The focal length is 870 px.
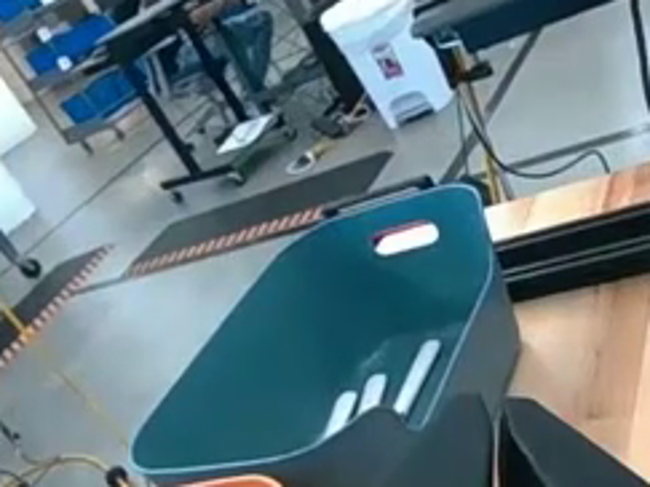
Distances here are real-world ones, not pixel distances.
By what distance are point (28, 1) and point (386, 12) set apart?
111.86 inches

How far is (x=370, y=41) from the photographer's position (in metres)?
3.901

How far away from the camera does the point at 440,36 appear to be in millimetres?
1066

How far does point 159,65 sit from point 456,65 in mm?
4226

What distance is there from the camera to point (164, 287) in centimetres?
388.7

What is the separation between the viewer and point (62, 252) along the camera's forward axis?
526.1 centimetres

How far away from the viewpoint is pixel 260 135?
15.704ft

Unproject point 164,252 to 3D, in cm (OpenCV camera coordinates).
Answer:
(-76.3, 5.0, 431.8)

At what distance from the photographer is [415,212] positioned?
0.657m

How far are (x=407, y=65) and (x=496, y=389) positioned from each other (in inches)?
137.12

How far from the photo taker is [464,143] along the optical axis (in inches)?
139.34

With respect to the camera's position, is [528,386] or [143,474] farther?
[528,386]

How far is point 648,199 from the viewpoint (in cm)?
69.1

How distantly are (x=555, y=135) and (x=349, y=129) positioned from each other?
1517 millimetres

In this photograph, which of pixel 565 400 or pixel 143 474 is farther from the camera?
pixel 565 400

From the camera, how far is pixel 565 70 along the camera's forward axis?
11.846 feet

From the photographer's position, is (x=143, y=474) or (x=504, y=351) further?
(x=504, y=351)

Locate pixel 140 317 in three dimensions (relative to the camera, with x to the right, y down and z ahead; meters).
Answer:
(-0.765, 0.315, 3.750)

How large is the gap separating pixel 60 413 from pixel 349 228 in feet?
9.429

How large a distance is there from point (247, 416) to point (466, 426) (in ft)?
1.777

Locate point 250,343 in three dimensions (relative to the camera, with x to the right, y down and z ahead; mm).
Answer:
(-53, 74, 641)
